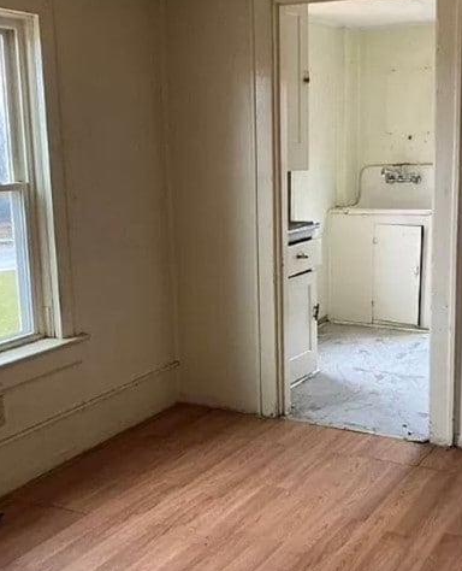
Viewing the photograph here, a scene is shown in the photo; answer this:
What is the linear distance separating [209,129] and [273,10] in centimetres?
66

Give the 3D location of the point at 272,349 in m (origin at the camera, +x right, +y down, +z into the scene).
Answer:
(0.22, 0.33, 4.02)

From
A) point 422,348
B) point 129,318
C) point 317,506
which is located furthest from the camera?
point 422,348

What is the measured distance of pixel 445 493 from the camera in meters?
3.12

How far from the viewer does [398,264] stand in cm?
568

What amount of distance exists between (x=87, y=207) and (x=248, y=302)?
98 centimetres

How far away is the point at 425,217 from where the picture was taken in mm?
5548

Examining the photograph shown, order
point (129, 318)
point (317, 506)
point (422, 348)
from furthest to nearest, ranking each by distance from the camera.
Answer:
point (422, 348)
point (129, 318)
point (317, 506)

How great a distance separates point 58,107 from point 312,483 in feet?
6.35

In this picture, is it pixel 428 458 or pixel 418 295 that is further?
pixel 418 295

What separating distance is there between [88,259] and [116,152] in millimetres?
542

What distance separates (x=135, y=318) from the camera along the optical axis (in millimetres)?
3966

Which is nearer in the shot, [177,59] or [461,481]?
[461,481]

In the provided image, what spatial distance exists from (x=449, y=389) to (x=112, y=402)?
162cm

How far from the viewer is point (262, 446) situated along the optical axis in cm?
368

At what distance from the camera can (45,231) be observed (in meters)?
3.40

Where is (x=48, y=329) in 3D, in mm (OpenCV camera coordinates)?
(-816, 196, 3502)

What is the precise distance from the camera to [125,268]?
12.7 ft

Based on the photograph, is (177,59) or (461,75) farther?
(177,59)

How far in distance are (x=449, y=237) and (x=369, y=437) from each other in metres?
1.03

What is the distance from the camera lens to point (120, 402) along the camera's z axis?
390 centimetres

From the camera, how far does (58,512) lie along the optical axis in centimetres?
309

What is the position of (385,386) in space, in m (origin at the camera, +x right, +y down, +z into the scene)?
(0.89, 0.58, 4.44)
